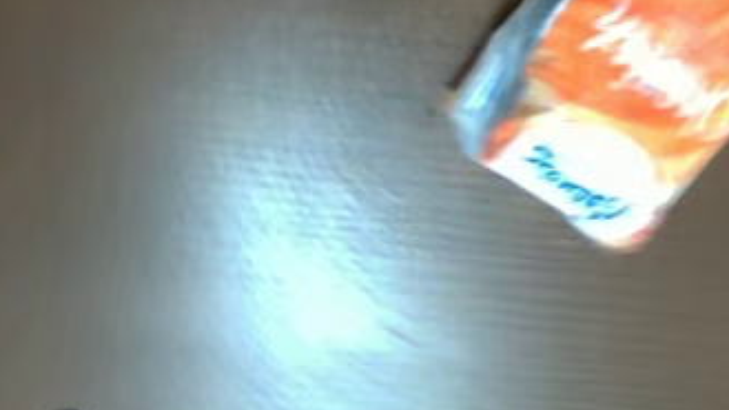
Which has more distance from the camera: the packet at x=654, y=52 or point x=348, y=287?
point x=348, y=287
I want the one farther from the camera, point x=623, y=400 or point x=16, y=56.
point x=623, y=400
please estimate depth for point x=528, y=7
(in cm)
16
